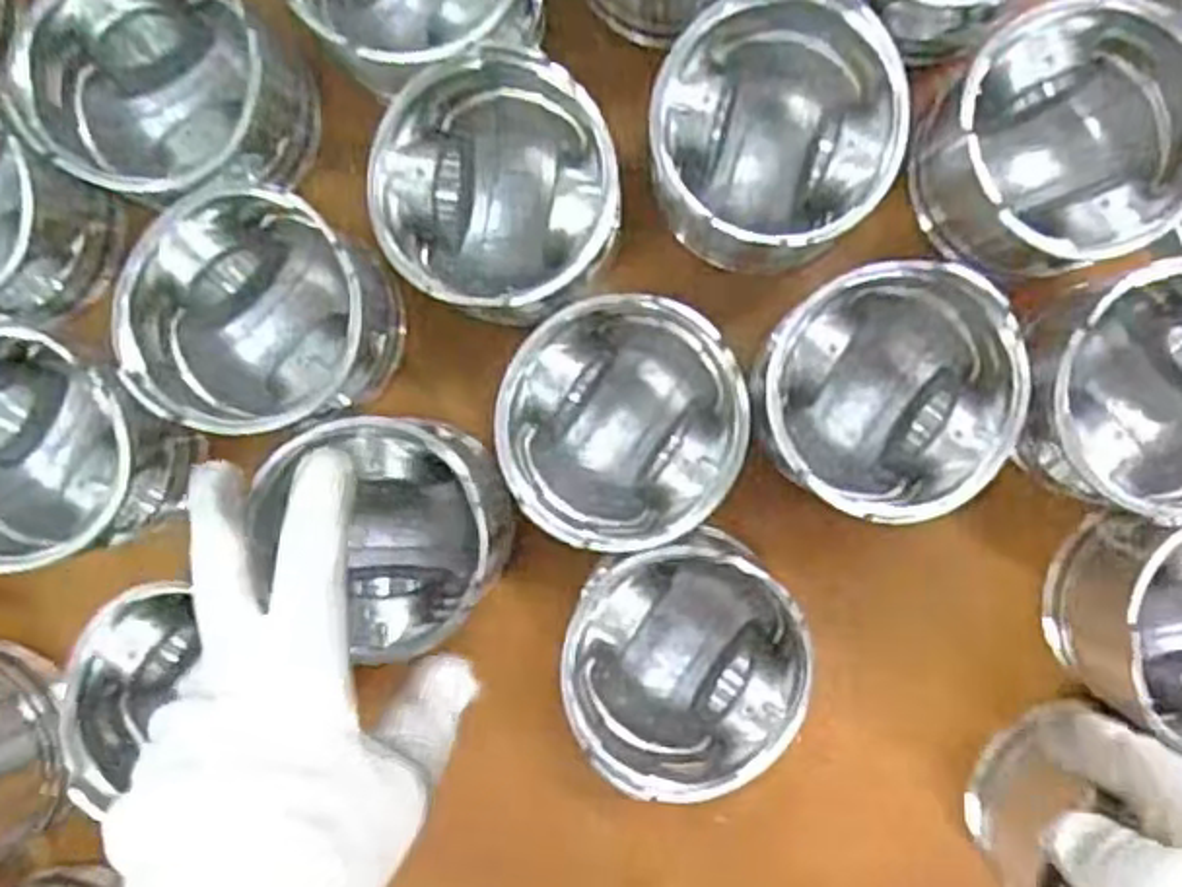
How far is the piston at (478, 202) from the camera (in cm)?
41.5
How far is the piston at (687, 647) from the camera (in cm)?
42.0
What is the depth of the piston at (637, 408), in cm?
41.3
